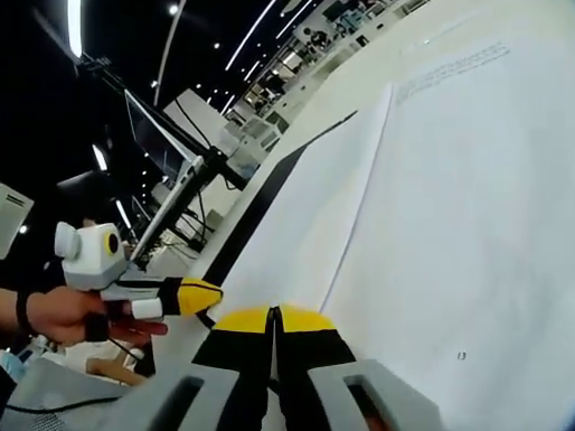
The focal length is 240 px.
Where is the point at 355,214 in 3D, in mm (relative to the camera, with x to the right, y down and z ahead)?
(43, -1, 148)

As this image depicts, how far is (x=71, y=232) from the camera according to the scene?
167 mm

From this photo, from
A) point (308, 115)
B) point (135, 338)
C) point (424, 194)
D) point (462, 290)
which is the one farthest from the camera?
point (308, 115)

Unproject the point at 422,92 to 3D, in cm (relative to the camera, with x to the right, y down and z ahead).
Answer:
(12.3, -10.7, 16.6)

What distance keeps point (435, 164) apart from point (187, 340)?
29.7 centimetres

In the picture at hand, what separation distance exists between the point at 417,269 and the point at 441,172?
55 millimetres

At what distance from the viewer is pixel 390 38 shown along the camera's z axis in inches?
19.19

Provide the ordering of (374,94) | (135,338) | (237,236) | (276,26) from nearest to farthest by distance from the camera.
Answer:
(135,338) → (374,94) → (237,236) → (276,26)

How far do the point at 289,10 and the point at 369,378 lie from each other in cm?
638.8

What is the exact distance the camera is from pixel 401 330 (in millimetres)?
72

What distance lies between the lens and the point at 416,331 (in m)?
0.067

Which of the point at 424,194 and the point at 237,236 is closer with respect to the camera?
the point at 424,194

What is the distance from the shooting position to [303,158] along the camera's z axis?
0.348 metres

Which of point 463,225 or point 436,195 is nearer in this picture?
point 463,225

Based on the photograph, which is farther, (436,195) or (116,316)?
(116,316)

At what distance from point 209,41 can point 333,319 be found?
4997 mm

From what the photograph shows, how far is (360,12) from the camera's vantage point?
3.472 m

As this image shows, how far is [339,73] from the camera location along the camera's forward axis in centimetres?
72.7

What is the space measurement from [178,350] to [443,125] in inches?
13.65

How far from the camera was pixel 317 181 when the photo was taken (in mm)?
242

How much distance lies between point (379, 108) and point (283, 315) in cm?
22.6

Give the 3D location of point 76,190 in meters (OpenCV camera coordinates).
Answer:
(-1.400, -0.149, 1.105)

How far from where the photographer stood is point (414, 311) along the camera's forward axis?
2.88 inches
